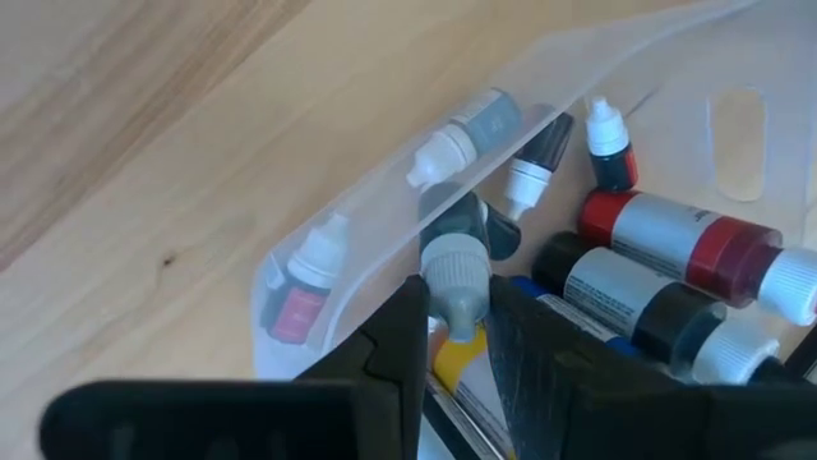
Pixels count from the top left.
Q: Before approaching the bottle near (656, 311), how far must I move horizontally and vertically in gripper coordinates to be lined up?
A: right 8.7 cm, down 3.0 cm
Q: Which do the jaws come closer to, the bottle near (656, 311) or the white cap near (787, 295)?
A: bottle
